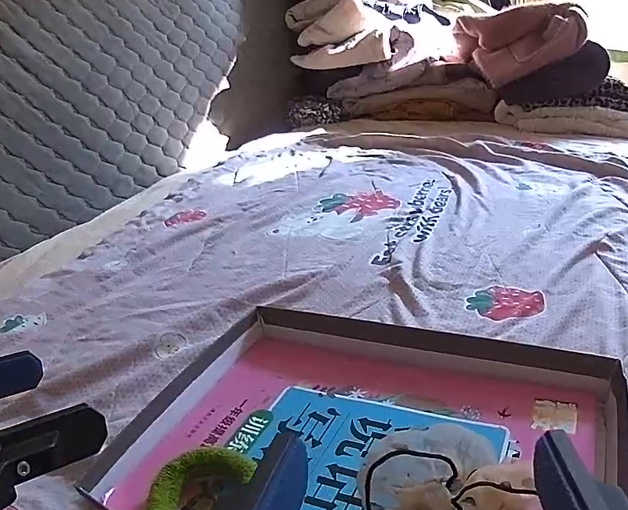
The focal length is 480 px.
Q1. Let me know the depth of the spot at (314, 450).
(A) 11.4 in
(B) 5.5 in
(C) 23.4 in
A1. A

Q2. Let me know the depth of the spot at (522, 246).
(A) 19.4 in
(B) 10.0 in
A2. A

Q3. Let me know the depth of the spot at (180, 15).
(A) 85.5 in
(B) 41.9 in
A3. B

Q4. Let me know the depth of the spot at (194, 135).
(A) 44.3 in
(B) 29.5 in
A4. A

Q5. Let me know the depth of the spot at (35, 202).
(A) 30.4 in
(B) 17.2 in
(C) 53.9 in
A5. A

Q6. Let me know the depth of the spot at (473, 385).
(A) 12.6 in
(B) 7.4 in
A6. A

